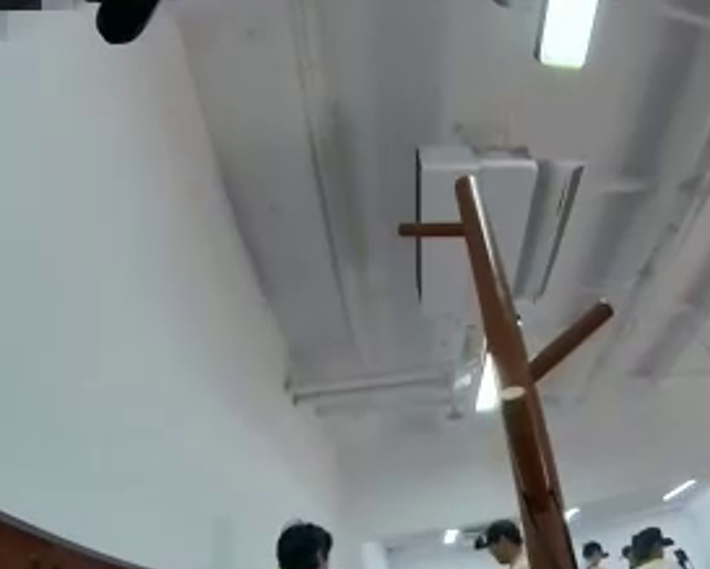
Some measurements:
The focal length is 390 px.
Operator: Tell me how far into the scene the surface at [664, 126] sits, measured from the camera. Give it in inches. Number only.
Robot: 75.6
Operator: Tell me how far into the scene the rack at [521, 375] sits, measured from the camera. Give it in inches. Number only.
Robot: 11.5
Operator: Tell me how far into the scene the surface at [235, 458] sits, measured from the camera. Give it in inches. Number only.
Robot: 69.3
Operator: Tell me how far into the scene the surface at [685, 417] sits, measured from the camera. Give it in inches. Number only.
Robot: 132.2
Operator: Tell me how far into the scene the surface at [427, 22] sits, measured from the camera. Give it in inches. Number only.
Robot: 67.7
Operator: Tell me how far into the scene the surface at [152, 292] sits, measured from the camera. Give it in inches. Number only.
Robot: 53.5
